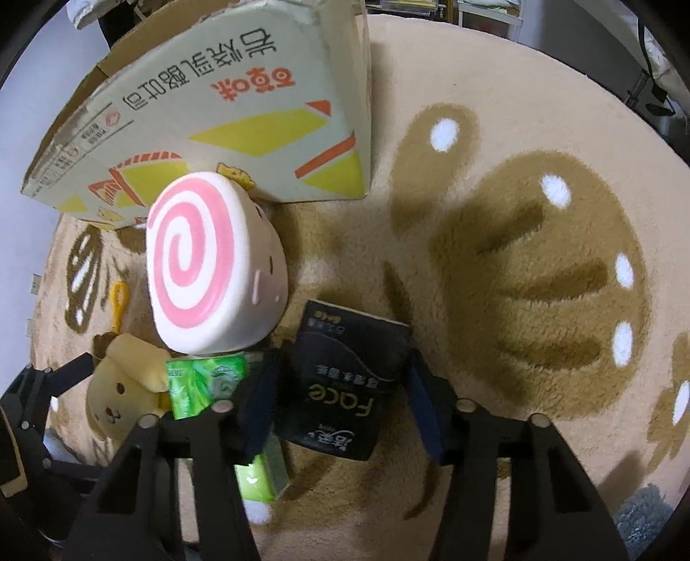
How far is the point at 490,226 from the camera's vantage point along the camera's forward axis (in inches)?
4.66

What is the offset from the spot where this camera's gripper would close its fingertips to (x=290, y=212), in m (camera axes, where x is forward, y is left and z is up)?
(0.013, 0.030, 0.077)

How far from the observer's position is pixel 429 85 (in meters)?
0.14

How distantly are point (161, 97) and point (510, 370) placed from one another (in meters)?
0.18

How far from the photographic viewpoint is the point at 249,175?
109 mm

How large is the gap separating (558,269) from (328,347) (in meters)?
0.12

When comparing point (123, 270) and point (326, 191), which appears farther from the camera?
point (123, 270)

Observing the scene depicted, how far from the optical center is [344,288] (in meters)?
0.13

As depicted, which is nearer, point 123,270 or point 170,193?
point 170,193

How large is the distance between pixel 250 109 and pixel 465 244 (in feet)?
0.36

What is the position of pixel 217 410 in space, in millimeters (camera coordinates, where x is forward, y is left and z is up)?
(71, 40, -39)

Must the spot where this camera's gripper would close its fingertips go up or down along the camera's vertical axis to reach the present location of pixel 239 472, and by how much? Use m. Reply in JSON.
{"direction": "down", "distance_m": 0.048}

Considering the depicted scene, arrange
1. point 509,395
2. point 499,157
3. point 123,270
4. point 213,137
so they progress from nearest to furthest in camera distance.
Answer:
point 213,137, point 509,395, point 499,157, point 123,270

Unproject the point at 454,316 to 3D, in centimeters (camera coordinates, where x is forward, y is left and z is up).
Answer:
(11.5, -5.1, -1.4)

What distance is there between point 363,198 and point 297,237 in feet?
0.13

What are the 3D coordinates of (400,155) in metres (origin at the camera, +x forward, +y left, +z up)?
(0.135, -0.032, 0.074)

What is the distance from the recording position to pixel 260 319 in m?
0.11

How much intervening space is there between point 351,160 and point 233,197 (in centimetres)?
4.9

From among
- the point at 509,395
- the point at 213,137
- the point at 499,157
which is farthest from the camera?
the point at 499,157

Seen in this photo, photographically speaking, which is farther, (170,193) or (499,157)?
(499,157)

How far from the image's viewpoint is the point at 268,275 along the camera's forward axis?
10.7 centimetres

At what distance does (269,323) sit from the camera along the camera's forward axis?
11.6 cm

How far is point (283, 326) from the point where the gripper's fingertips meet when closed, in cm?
3.5

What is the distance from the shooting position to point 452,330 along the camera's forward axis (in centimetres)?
11.4

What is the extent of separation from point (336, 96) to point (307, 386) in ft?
0.35

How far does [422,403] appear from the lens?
84mm

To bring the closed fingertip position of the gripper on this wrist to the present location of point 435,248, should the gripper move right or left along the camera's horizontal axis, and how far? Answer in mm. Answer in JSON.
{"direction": "right", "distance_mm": 43}
